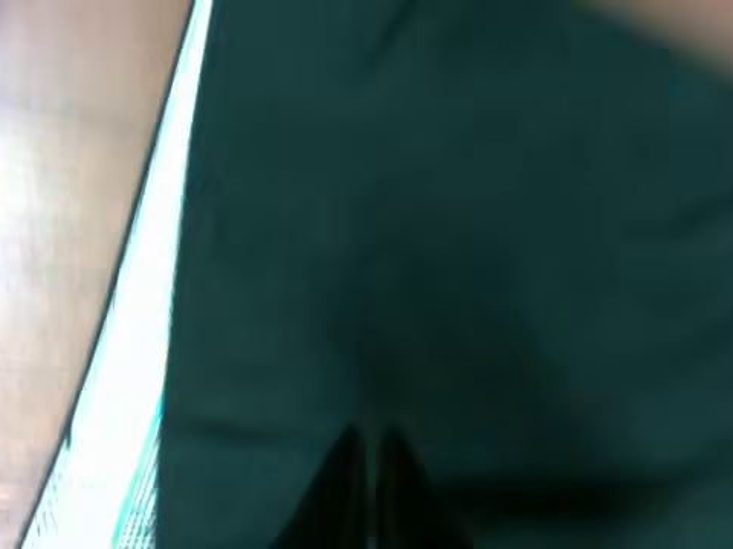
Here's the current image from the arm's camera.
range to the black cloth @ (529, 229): 17.5 cm
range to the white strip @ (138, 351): 13.5 cm
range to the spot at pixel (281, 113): 14.8 cm
